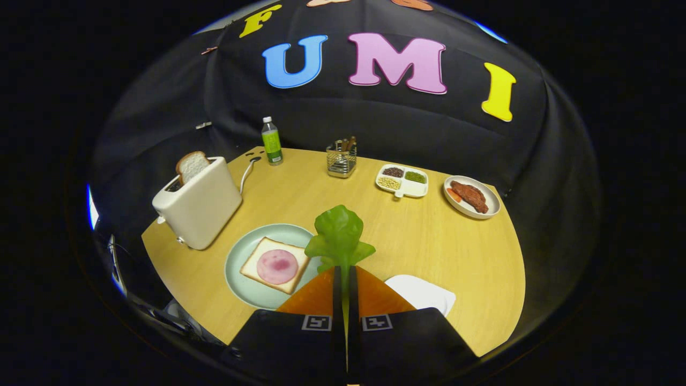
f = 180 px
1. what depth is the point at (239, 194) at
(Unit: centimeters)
43.4 cm
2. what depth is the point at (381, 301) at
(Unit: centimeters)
8.8 cm
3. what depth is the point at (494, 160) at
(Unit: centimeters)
53.4 cm
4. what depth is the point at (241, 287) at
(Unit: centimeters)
23.8 cm
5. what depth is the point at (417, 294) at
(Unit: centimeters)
23.9 cm
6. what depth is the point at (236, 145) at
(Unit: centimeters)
88.5 cm
